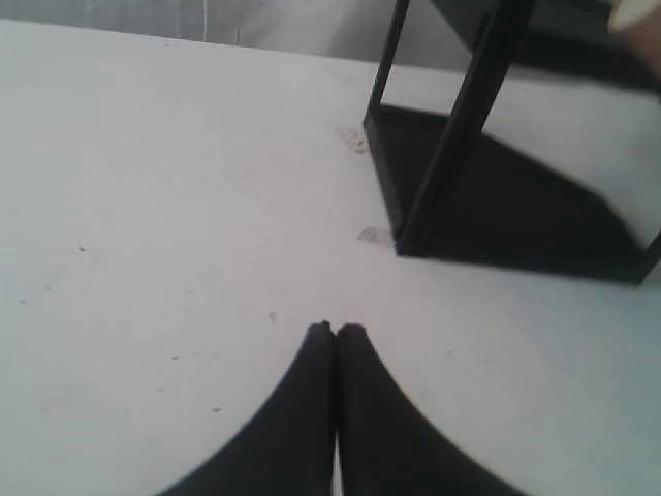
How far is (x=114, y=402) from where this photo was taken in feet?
0.822

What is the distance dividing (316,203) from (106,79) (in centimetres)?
27.6

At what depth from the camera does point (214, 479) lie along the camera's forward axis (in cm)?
6.1

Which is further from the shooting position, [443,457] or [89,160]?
[89,160]

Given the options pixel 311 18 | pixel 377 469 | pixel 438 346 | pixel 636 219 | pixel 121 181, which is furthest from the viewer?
pixel 311 18

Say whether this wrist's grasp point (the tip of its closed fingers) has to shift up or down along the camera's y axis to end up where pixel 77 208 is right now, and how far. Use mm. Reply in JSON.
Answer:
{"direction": "up", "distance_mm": 44}

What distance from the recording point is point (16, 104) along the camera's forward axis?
1.481ft

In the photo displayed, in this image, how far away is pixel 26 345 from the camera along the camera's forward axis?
10.40 inches

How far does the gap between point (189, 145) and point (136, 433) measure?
285 millimetres

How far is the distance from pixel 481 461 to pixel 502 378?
6.6 centimetres

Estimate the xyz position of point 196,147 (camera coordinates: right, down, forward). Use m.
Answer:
(-0.121, -0.071, 0.466)

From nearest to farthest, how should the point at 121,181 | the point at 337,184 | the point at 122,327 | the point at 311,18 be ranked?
the point at 122,327 < the point at 121,181 < the point at 337,184 < the point at 311,18

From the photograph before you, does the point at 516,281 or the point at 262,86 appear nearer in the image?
the point at 516,281

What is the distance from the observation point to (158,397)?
258 mm

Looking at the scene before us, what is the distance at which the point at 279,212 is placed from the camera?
41.4cm

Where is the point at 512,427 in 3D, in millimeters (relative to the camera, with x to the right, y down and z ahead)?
(106, 117, 297)

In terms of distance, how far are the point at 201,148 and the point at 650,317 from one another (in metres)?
0.410

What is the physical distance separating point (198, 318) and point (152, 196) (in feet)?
0.425

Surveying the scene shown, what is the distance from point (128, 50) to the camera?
1.996 feet

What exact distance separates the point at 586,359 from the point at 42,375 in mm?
341

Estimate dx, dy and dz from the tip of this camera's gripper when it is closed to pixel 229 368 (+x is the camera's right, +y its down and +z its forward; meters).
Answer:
(-0.057, 0.047, 0.162)

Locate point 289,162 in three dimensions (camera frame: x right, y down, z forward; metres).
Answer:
(-0.037, -0.059, 0.483)

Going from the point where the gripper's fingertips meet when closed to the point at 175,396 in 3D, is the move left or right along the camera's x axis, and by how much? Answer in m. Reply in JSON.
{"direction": "left", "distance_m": 0.080}

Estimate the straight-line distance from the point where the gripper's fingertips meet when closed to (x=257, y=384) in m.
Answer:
0.172

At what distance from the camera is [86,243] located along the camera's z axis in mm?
334

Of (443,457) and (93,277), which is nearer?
(443,457)

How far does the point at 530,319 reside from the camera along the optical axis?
38.1cm
